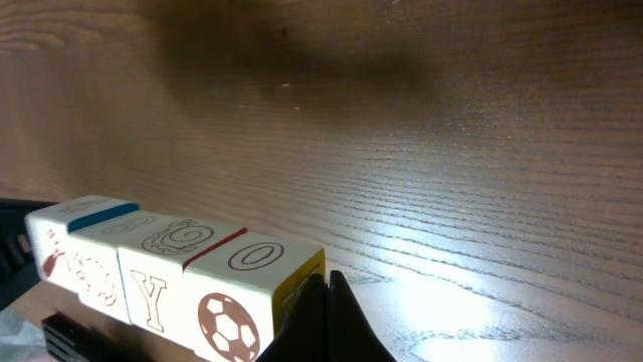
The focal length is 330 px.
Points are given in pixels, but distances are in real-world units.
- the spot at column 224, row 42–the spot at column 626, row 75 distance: 232 mm
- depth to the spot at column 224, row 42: 240 mm
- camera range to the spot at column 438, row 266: 195 mm
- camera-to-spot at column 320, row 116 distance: 213 mm
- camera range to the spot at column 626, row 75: 138 mm
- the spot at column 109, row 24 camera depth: 303 mm
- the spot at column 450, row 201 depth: 184 mm
